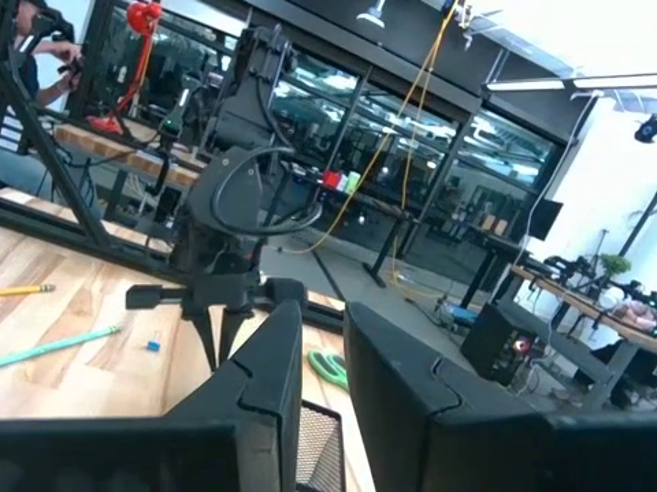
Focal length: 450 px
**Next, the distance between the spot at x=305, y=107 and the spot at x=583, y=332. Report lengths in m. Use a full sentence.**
As the crow flies, the spot at x=305, y=107 to the spot at x=583, y=332 is 3.07 m.

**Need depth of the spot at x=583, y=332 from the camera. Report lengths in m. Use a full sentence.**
From where the picture was taken, the spot at x=583, y=332 is about 3.55 m away.

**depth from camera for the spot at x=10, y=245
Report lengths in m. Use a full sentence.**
The spot at x=10, y=245 is at a depth of 0.60 m.

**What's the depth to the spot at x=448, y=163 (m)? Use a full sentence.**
As far as I can tell, the spot at x=448, y=163 is 4.82 m from the camera.

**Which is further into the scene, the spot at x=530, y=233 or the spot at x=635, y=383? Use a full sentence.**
Of the spot at x=530, y=233 and the spot at x=635, y=383, the one with the larger depth is the spot at x=530, y=233.

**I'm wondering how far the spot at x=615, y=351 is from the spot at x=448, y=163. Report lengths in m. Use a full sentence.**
The spot at x=448, y=163 and the spot at x=615, y=351 are 2.40 m apart.

